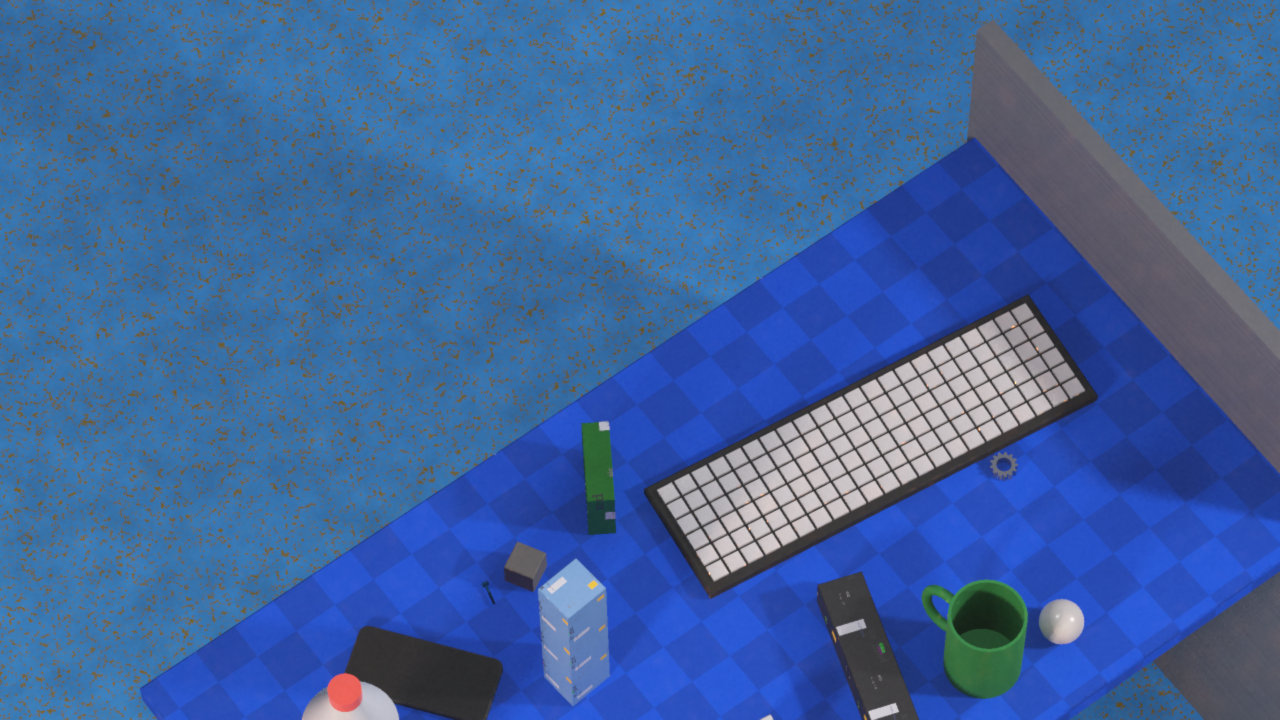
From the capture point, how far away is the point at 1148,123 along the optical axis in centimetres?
571.8

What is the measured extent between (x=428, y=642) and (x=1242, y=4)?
156.7 centimetres

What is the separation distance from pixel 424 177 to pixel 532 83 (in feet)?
0.576

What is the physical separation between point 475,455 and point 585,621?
3.251 feet

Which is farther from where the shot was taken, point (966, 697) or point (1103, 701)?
point (1103, 701)

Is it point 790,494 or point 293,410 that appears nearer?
point 790,494

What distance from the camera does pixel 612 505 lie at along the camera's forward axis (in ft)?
15.483

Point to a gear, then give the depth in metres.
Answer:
(1003,473), 4.787 metres

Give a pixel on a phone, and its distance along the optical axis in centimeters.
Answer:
[426,674], 469.6 centimeters

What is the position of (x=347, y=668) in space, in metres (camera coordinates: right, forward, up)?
(-0.277, 4.700, -0.293)

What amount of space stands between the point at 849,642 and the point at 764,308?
0.390 meters

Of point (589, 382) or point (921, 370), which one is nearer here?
point (921, 370)

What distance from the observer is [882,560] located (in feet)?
15.604

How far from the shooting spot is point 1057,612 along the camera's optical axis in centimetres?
468.1

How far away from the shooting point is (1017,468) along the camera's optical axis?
479.6 centimetres

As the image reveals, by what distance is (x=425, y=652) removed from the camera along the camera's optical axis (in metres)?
4.707

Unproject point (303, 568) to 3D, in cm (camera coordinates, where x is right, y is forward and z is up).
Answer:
(-37.1, 546.2, -23.0)

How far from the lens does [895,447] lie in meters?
4.797

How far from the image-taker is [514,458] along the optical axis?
15.791ft
